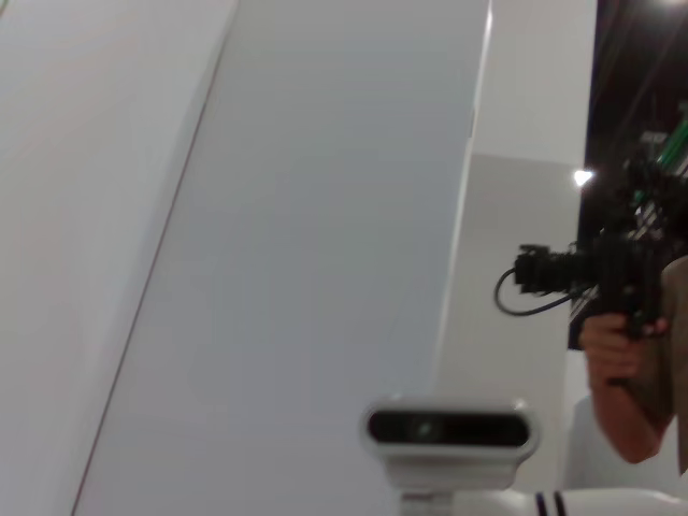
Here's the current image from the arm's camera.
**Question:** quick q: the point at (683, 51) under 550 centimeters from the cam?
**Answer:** yes

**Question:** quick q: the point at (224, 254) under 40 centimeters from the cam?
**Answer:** no

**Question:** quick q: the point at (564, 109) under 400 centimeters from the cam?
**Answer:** yes

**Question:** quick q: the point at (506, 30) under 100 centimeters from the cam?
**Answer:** no

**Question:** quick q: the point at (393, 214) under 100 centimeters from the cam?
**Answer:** yes

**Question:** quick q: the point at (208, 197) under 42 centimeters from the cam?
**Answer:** no

